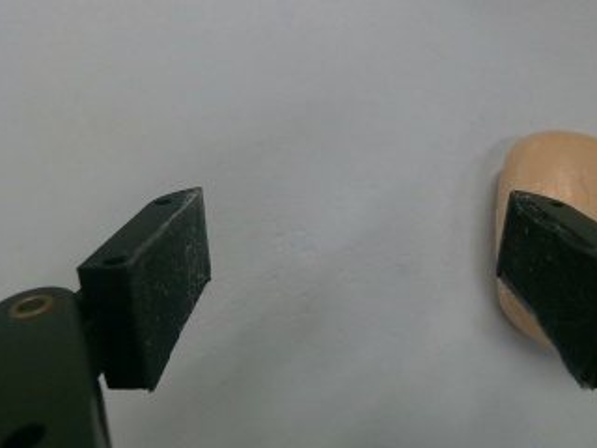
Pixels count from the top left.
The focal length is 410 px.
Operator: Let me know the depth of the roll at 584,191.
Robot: 5.5 inches
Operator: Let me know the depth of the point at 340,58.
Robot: 8.1 inches
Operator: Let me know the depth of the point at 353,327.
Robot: 5.7 inches
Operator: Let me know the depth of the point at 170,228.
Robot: 3.5 inches
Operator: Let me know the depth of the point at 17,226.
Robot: 6.4 inches
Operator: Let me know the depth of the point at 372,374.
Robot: 5.4 inches
